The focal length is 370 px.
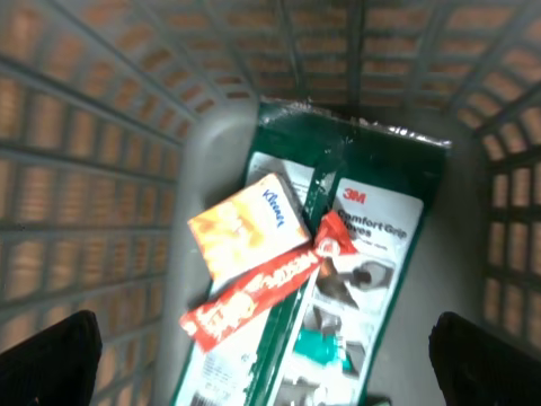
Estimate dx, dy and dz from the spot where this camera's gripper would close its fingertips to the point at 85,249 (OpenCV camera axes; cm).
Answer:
(-10.3, -0.7, 11.0)

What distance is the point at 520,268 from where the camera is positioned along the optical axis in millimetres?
208

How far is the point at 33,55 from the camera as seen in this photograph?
16.0cm

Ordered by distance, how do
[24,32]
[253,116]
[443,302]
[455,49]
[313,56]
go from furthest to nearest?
[253,116]
[443,302]
[313,56]
[455,49]
[24,32]

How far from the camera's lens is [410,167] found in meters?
0.257

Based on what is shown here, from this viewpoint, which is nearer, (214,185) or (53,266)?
(53,266)

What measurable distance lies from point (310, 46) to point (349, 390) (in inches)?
8.96

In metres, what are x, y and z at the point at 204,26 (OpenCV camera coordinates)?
(-0.035, -0.094, 0.193)

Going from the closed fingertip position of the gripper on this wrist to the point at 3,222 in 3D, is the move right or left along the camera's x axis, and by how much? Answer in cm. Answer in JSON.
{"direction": "left", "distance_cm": 11.5}

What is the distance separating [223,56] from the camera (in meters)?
0.221

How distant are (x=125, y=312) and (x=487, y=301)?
9.46 inches

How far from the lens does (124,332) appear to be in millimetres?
246

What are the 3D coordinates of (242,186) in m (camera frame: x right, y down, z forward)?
(-0.022, -0.013, 0.284)

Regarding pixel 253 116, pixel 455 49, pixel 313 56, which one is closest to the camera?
pixel 455 49

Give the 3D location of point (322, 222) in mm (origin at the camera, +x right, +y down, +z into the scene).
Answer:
(36, 14, 257)

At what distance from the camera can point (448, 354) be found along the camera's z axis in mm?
88

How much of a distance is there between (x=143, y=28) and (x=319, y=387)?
0.844 feet

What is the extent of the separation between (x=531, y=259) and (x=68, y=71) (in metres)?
0.260

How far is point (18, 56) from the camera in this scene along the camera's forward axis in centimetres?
15.5

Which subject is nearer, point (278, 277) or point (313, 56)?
point (313, 56)

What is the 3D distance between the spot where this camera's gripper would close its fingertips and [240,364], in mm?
204

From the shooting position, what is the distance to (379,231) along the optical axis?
257 millimetres

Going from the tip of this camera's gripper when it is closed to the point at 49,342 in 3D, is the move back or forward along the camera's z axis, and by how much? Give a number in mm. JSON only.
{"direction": "back", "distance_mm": 20}

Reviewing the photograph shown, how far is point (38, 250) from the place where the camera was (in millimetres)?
177

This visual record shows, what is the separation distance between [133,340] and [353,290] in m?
0.160

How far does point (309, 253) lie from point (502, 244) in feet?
0.395

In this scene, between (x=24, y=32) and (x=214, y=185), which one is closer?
(x=24, y=32)
